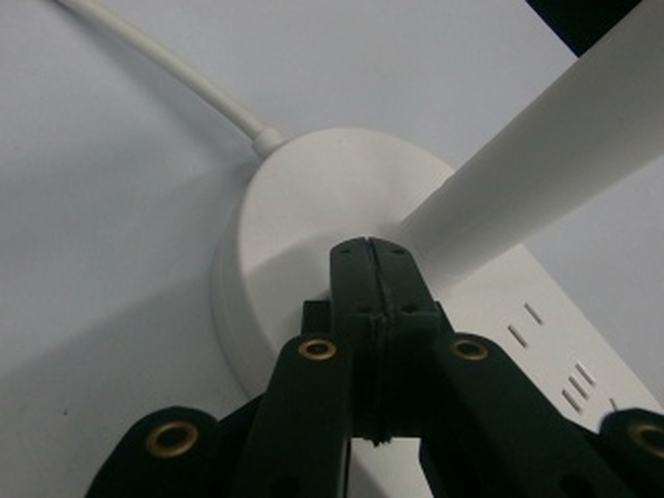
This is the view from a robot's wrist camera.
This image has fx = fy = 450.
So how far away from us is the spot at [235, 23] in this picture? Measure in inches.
7.5 inches
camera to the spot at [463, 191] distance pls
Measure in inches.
3.9 inches
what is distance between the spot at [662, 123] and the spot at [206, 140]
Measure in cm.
12.8 centimeters
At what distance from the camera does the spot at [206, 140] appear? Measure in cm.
15.5 centimeters
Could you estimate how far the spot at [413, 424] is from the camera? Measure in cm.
7.7 centimeters
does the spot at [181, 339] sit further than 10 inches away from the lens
No
